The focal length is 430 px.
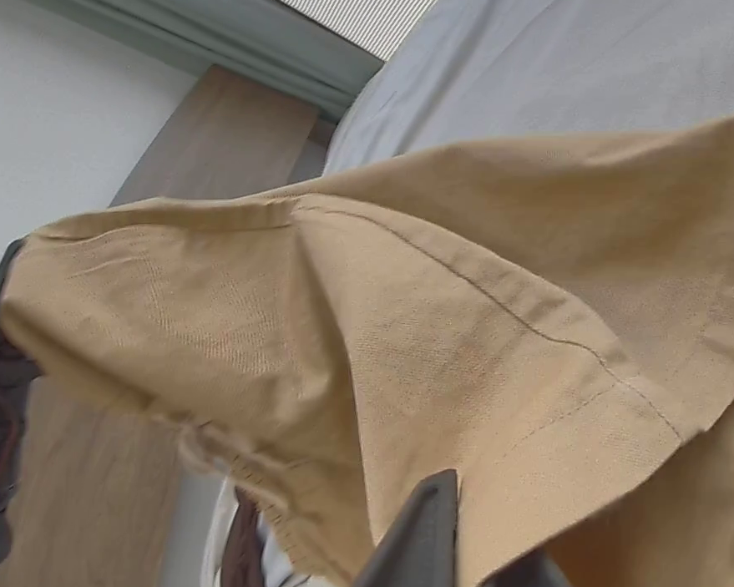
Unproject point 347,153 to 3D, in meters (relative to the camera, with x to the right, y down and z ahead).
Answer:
(-0.053, -0.337, 1.024)

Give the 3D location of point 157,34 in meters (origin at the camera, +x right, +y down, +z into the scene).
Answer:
(-0.700, -0.789, 1.197)

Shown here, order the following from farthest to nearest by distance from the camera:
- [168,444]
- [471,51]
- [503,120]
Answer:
1. [168,444]
2. [471,51]
3. [503,120]

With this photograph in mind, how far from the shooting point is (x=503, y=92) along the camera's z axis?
369mm

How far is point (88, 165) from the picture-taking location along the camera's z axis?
3.555ft

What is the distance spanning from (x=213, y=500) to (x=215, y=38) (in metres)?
1.232

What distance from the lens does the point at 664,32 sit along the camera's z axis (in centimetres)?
19.3

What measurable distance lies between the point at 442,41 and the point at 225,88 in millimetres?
857

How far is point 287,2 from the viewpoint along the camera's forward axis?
1166 millimetres

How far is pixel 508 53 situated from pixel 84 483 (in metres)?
1.045

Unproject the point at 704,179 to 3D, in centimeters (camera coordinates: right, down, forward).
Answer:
(10.6, -3.5, 10.8)

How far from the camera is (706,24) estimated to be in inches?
6.41

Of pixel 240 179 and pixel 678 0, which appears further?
pixel 240 179

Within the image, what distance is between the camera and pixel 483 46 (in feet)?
1.547

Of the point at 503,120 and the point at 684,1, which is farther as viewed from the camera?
the point at 503,120

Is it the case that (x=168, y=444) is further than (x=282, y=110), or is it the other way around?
(x=282, y=110)

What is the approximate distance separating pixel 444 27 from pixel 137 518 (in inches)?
44.73

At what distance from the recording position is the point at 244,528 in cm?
48.8

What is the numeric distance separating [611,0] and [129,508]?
43.33 inches

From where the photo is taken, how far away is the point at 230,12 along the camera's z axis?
1089 mm

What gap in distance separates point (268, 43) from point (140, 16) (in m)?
0.431

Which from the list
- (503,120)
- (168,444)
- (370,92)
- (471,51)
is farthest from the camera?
(370,92)

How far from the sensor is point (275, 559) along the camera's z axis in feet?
1.424
